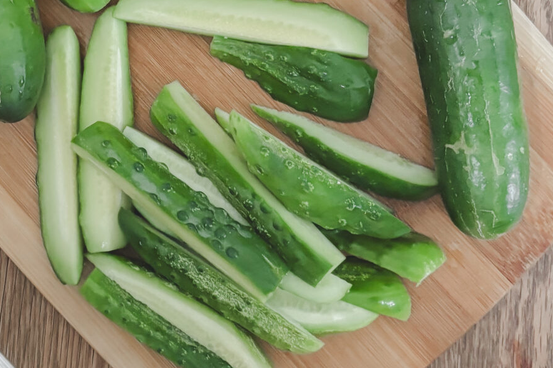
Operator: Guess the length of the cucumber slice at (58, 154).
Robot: 11.5 centimeters
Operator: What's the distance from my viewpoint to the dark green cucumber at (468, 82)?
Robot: 62.5 centimeters
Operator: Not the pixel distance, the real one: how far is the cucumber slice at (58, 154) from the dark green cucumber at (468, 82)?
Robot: 18.0 centimeters
